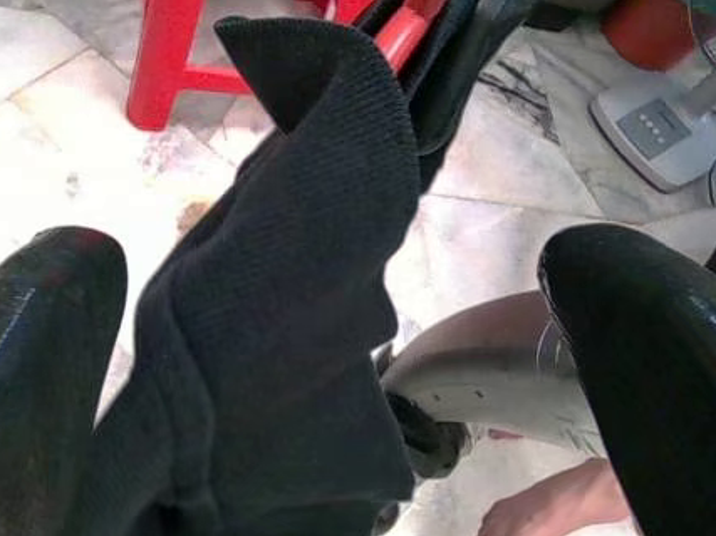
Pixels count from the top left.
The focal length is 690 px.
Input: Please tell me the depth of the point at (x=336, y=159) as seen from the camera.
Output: About 11.0 centimeters.
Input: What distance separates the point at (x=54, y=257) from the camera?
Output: About 8.2 centimeters.
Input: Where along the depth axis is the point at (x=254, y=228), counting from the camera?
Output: About 11.7 centimeters.
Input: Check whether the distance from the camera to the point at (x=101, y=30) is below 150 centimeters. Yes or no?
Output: Yes.
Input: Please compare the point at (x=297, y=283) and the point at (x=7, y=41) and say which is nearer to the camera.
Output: The point at (x=297, y=283).
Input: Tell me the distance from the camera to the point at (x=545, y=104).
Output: About 135.7 centimeters.
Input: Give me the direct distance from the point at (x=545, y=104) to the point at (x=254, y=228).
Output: About 133.8 centimeters.
